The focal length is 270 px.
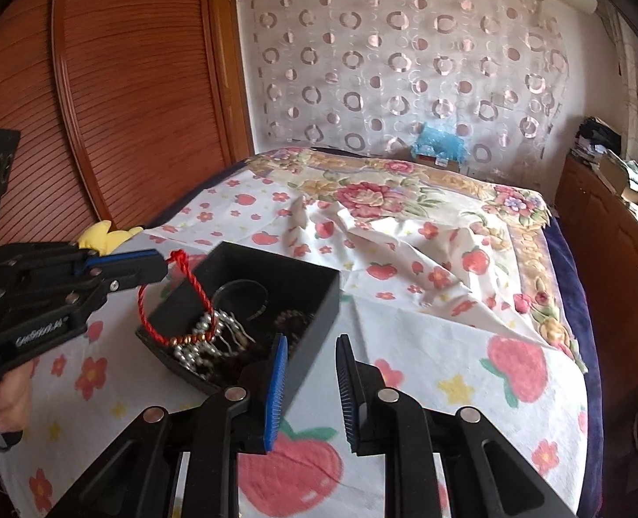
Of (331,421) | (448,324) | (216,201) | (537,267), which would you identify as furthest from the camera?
(216,201)

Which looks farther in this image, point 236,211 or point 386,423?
point 236,211

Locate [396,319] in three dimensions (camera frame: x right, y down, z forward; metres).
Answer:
(0.073, 0.057, 0.244)

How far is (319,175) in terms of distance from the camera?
1165 mm

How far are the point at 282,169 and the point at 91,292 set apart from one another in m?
1.16

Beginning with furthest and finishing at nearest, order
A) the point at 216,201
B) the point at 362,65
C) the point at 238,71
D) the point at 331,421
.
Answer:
1. the point at 238,71
2. the point at 362,65
3. the point at 216,201
4. the point at 331,421

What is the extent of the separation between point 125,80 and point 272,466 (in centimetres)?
108.7

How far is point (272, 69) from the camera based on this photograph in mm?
1698

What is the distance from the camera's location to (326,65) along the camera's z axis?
1.57 metres

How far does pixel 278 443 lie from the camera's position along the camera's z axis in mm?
161

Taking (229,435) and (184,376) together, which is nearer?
(229,435)

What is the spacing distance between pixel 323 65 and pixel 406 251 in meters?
1.65

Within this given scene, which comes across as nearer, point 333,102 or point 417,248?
point 417,248

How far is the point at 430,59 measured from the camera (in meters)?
1.30

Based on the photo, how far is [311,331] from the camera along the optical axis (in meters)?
0.18

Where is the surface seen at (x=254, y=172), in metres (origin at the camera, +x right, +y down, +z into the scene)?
(-0.277, -0.381, 1.115)

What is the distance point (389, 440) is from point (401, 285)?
0.57 m

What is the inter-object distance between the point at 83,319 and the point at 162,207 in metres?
1.03

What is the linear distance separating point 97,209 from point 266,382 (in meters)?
0.94

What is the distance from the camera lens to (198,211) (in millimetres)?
832

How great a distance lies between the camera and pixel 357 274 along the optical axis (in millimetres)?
673

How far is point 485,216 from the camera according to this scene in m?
0.88

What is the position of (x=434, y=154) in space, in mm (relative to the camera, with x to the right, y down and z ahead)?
(763, -699, 1581)
